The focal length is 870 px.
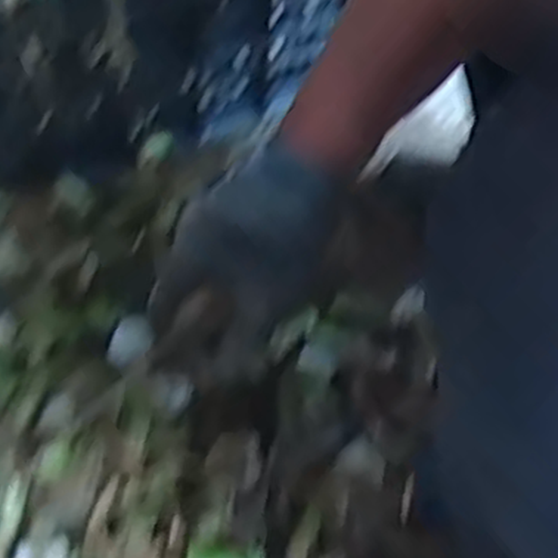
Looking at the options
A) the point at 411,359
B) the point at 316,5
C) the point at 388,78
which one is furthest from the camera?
the point at 316,5

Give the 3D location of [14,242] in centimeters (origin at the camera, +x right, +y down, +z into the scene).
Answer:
(-22.1, -3.0, 71.6)

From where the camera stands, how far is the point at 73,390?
24.94 inches

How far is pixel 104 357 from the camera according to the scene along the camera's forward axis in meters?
0.657

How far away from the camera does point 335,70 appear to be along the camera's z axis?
0.469 meters

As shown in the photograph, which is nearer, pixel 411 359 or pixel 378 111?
pixel 378 111

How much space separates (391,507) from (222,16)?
416 millimetres

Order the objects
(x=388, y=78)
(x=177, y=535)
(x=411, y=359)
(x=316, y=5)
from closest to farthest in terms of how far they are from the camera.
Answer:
(x=388, y=78)
(x=177, y=535)
(x=411, y=359)
(x=316, y=5)

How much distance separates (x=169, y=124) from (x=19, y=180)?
0.493 ft

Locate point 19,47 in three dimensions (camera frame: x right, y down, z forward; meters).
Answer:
(-0.190, -0.170, 0.618)

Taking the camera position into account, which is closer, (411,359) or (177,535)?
(177,535)

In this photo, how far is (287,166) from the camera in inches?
18.95

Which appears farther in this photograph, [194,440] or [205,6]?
[205,6]

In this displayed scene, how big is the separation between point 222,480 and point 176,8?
0.368 metres

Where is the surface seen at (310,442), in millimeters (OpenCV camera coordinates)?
(21, 112, 622)

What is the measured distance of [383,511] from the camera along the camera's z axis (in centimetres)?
58.7

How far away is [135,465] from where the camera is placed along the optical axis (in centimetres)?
58.8

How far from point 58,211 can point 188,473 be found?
26.0 centimetres

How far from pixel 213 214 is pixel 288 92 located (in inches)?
15.77

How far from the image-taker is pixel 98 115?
0.720 metres

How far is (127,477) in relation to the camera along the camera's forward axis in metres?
0.584

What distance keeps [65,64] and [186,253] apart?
0.856ft

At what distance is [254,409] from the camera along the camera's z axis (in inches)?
25.58
